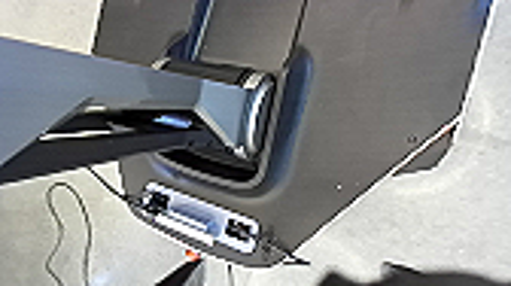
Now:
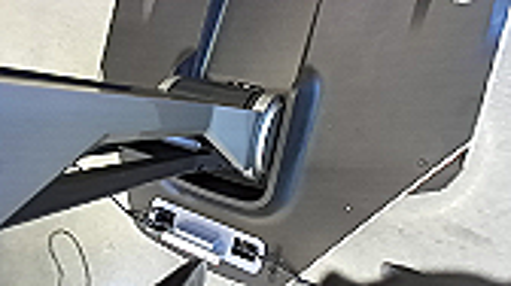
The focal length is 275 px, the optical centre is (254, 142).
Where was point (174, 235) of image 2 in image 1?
[168, 217]
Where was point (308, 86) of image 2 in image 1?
[299, 65]
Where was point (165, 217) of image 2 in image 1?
[159, 200]
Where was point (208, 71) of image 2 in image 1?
[199, 55]
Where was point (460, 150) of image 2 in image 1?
[449, 126]
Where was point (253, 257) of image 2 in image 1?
[248, 237]
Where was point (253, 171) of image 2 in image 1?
[245, 150]
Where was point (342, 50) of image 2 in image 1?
[333, 30]
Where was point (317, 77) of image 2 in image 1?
[308, 56]
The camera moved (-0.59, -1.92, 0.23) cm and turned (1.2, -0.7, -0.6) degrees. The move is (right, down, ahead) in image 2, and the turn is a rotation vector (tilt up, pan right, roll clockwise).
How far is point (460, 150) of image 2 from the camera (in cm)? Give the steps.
Match in image 1: (449, 126)
Lens distortion: small
With the camera's turn undone = (449, 126) rotated by (-1.2, 0.7, 0.6) degrees = (454, 134)
Shift in y = 134 - 150 = -16 px
Pixels from centre = 134 - 142 = -8 px
Depth = (focal length * move down - pixels from centre * move ahead) / shift = (275 * (-1.92) - (-8) * 0.23) / (-16) = (-528 - (-1.84)) / (-16) = -526.16 / (-16) = 32.9 cm
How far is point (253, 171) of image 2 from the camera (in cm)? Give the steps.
Match in image 1: (245, 150)
Lens distortion: small
With the camera's turn undone = (245, 150) rotated by (-1.2, 0.7, 0.6) degrees = (248, 156)
Shift in y = 156 - 171 = -15 px
Pixels from centre = 156 - 142 = 14 px
Depth = (focal length * move down - pixels from centre * move ahead) / shift = (275 * (-1.92) - 14 * 0.23) / (-15) = (-528 - 3.22) / (-15) = -531.22 / (-15) = 35.4 cm
